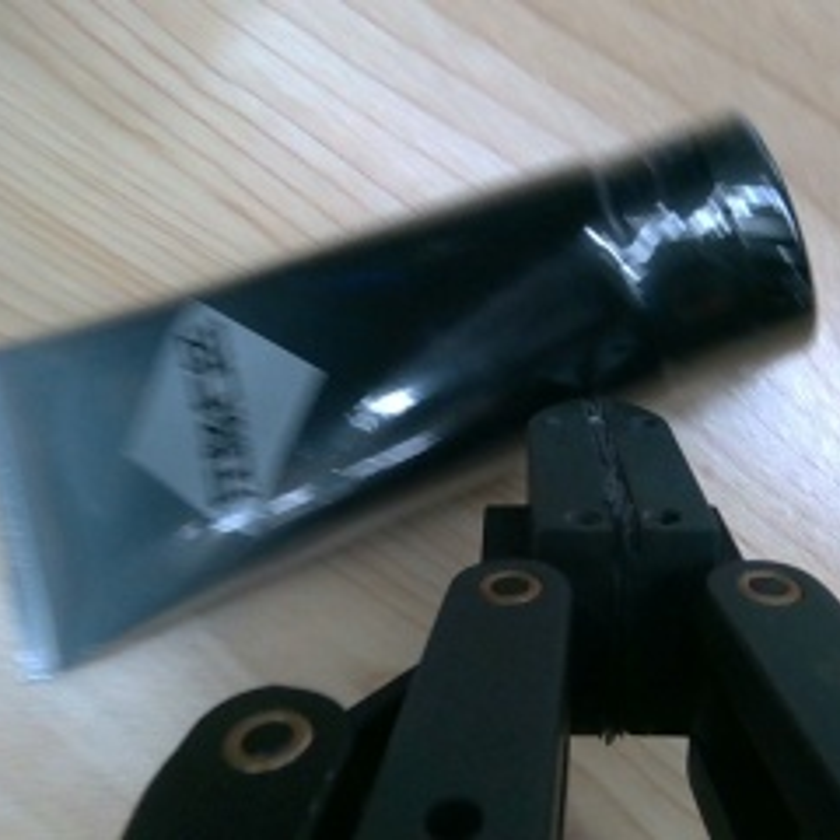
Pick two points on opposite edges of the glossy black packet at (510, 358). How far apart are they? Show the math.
Physical size ≈ 12.7 cm
Endpoints: (2, 517), (808, 266)
Size in the image = √((808 − 2)² + (517 − 266)²) = 844 px
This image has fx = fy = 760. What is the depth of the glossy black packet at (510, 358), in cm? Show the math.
Distance = focal length × physical size ÷ size in the image = 760 × 12.7 ÷ 844 = 11.4 cm
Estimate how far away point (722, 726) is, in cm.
7.0
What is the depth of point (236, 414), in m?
0.115
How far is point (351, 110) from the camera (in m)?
0.146
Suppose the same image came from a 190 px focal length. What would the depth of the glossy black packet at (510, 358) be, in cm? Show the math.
Distance = focal length × physical size ÷ size in the image = 190 × 12.7 ÷ 844 = 2.9 cm
